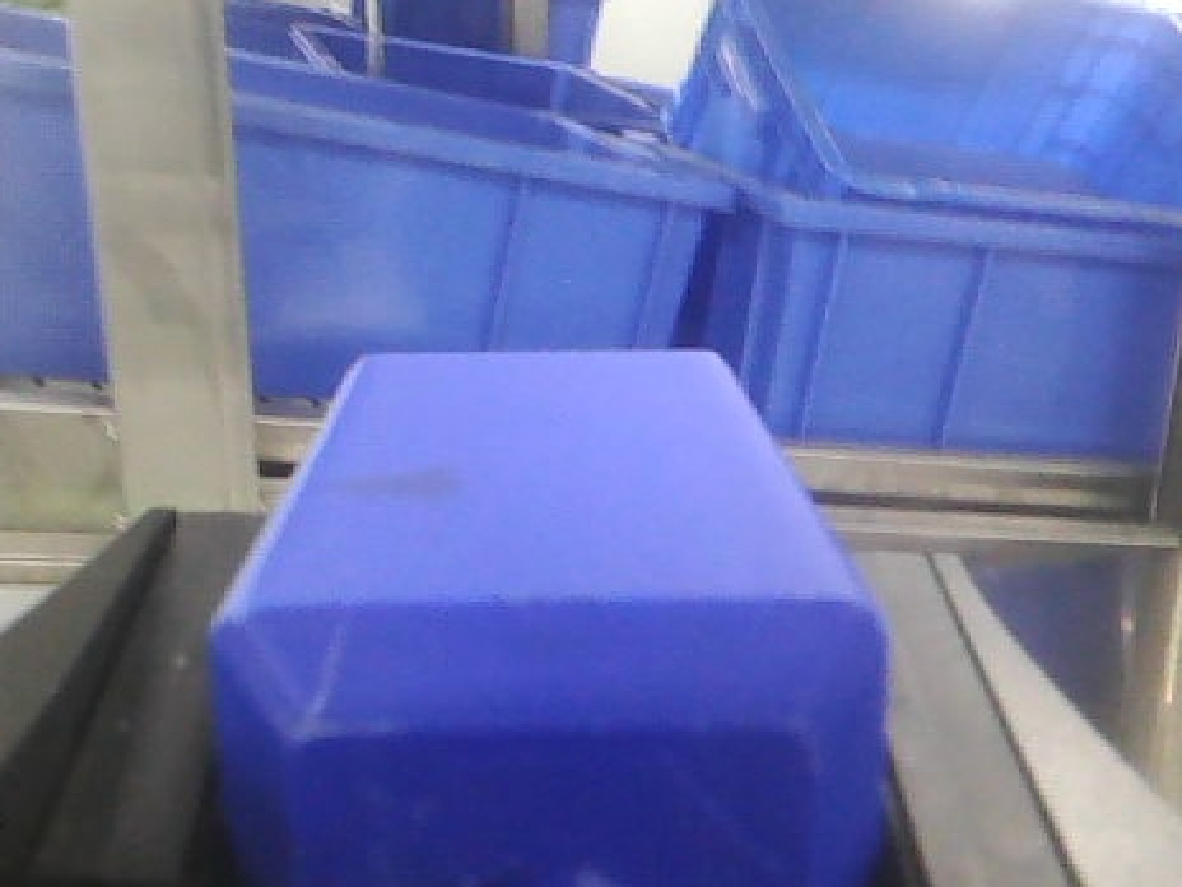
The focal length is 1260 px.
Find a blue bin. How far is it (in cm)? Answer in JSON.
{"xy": [546, 671], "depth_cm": 7.4}
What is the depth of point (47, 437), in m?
0.633
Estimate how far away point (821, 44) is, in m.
1.033
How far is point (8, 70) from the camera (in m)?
0.608
